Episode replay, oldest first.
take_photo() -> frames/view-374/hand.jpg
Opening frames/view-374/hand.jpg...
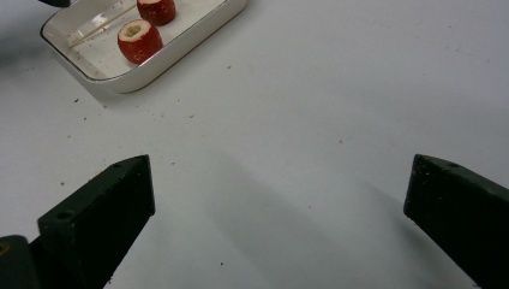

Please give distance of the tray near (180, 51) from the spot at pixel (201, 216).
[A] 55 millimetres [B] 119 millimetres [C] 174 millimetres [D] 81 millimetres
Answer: [B]
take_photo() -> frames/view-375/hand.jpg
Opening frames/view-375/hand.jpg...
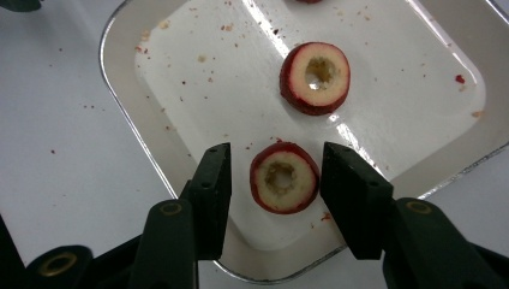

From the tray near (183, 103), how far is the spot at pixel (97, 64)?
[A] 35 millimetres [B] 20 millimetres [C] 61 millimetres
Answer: [C]
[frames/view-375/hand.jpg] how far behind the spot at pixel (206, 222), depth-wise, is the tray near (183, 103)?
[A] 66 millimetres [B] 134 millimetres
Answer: [A]
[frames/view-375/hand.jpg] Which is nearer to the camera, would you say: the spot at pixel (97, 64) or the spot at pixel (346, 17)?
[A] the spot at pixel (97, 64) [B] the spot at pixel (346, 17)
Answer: [B]
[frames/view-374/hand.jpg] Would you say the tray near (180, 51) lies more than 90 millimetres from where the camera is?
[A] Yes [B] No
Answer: [A]
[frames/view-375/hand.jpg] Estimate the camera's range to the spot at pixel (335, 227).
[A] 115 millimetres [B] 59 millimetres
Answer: [A]
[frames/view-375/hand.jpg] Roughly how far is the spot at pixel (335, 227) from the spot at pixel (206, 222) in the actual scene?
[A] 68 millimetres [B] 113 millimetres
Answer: [A]
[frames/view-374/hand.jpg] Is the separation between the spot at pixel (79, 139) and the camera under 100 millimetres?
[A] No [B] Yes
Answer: [A]
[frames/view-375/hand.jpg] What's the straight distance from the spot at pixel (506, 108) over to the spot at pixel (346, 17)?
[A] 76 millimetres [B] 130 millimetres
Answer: [A]
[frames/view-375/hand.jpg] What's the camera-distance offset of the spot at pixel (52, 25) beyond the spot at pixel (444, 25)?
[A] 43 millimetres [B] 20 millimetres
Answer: [A]
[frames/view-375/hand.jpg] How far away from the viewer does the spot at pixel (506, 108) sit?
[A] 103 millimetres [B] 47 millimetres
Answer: [A]
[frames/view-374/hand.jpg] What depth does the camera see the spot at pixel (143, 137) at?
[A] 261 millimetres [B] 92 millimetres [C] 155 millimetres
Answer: [C]
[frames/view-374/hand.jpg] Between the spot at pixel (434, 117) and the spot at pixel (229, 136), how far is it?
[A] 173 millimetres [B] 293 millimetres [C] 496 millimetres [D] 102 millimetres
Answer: [D]
